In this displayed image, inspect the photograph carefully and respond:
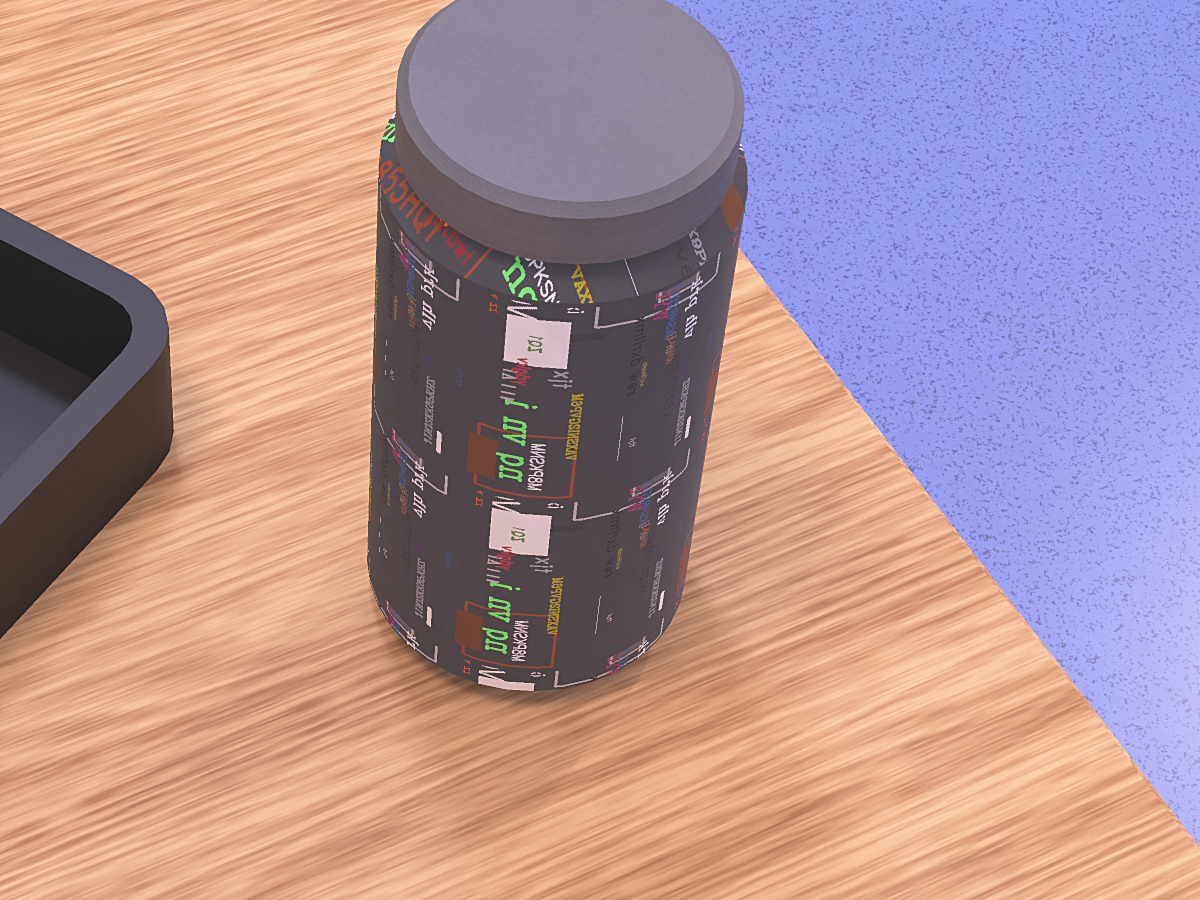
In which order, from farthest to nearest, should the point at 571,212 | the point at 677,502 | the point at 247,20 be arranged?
1. the point at 247,20
2. the point at 677,502
3. the point at 571,212

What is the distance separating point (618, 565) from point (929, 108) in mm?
1087

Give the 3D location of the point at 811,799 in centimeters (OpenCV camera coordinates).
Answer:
(4.2, 6.9, 60.5)

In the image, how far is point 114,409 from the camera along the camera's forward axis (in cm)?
61.4

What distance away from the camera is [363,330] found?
2.215 ft

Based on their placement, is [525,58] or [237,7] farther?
[237,7]

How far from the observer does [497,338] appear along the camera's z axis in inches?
20.92

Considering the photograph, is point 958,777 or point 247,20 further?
point 247,20

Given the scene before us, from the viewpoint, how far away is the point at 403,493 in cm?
58.1

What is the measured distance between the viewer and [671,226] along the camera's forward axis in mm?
519

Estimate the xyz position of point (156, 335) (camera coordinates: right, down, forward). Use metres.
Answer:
(-0.090, -0.023, 0.626)

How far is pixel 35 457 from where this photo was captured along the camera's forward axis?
603mm

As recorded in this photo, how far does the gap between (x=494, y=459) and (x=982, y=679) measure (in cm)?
12.9

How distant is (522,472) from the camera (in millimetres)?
557

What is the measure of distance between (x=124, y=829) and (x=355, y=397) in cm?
11.8

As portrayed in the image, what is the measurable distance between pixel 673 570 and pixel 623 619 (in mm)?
15

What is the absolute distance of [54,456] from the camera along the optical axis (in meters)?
0.604

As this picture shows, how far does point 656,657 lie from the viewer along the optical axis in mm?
624

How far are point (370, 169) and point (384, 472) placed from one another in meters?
0.140

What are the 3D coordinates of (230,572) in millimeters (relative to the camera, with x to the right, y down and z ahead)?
(-76, 25, 630)

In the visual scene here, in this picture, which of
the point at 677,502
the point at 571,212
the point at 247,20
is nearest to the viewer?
the point at 571,212

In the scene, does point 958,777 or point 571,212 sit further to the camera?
point 958,777

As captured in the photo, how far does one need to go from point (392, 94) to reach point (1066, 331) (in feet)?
2.842
